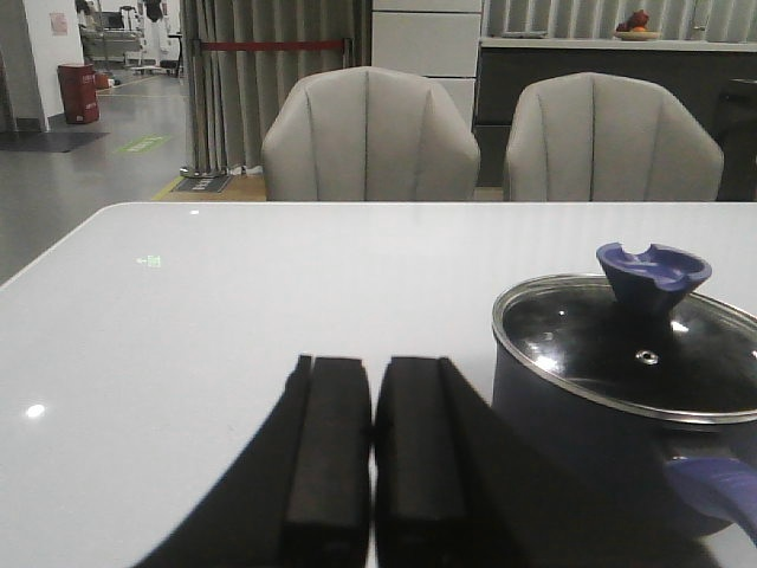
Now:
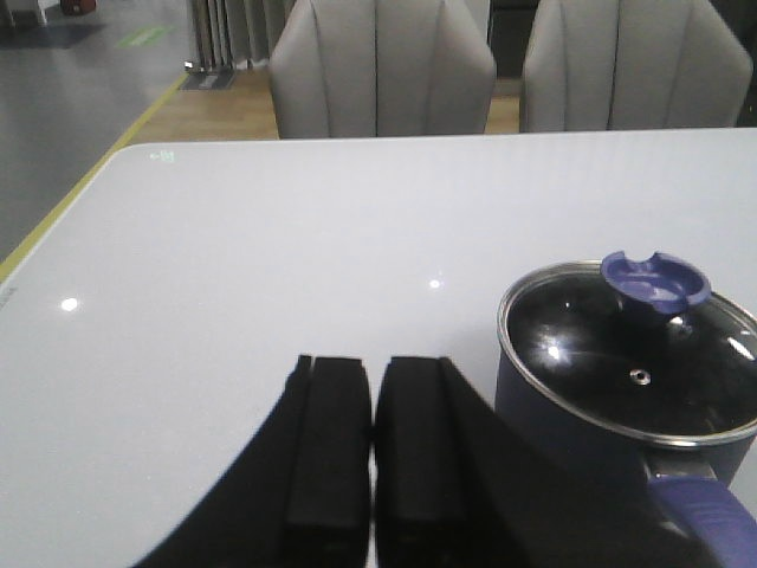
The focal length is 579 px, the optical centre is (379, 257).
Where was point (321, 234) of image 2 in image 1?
[307, 276]
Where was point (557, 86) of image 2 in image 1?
[539, 172]
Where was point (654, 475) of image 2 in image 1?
[671, 457]
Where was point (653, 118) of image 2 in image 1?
hidden
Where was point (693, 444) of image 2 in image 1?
[711, 421]
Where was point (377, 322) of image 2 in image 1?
[365, 350]
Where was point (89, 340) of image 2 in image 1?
[54, 362]
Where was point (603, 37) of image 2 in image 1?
[580, 129]
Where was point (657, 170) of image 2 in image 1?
[641, 232]
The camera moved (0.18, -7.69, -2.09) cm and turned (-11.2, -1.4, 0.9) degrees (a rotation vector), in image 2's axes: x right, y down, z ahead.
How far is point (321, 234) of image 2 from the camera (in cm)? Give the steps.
In image 1: (307, 276)
Lens distortion: small
Without the rotation = (307, 276) rotated by (11.2, 1.4, -0.9) degrees = (320, 163)
Shift in y = 163 - 234 = -71 px
Pixels from centre = 163 - 257 = -94 px
Depth = (focal length * move down - pixels from centre * move ahead) / shift = (579 * (-7.69) - (-94) * (-2.09)) / (-71) = (-4452.51 - 196.46) / (-71) = -4648.97 / (-71) = 65.5 cm
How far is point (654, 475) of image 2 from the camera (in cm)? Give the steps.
In image 1: (671, 457)
Lens distortion: small
Without the rotation = (671, 457) rotated by (11.2, 1.4, -0.9) degrees = (677, 334)
Shift in y = 334 - 475 = -141 px
Pixels from centre = 334 - 257 = 77 px
Depth = (focal length * move down - pixels from centre * move ahead) / shift = (579 * (-7.69) - 77 * (-2.09)) / (-141) = (-4452.51 - (-160.93)) / (-141) = -4291.58 / (-141) = 30.4 cm
